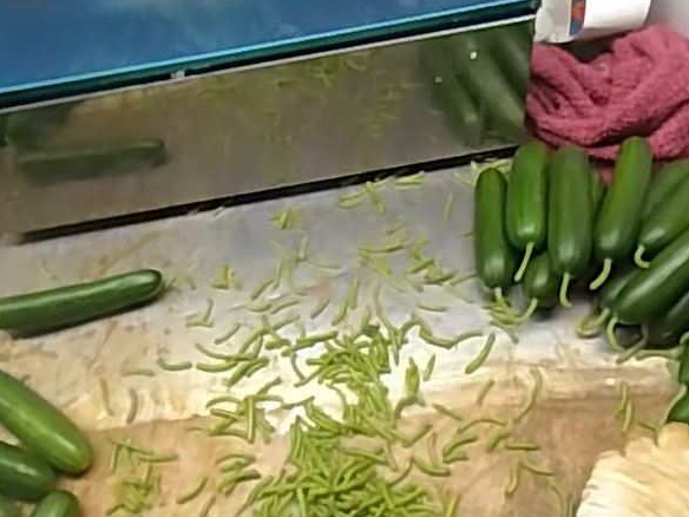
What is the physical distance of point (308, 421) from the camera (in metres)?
0.534

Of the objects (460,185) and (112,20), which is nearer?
(112,20)

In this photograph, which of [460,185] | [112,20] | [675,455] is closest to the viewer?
[675,455]

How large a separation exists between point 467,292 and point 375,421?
136 mm

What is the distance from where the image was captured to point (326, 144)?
70.0 cm

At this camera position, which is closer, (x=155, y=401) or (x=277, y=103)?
(x=155, y=401)

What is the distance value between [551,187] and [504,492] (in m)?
0.238

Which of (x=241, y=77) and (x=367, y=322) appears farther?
(x=241, y=77)

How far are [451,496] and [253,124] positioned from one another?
409 millimetres

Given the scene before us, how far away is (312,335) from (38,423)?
0.696ft

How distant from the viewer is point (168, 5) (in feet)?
1.916

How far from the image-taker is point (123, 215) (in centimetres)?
66.1

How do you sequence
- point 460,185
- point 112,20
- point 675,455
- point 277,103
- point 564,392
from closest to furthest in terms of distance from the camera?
point 675,455 → point 564,392 → point 112,20 → point 460,185 → point 277,103

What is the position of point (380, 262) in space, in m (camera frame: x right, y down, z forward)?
(0.031, 0.004, 0.611)

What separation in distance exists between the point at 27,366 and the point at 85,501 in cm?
13.7

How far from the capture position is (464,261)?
0.604 m

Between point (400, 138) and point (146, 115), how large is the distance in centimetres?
26.0

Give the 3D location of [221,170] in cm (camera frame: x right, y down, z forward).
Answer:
(-11.5, -8.2, 68.2)

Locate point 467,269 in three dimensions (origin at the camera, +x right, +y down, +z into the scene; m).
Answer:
(0.103, 0.010, 0.600)

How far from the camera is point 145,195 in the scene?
66.1 centimetres

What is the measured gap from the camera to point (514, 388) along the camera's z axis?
533mm

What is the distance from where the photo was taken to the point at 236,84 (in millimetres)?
774

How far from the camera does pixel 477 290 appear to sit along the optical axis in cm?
58.8
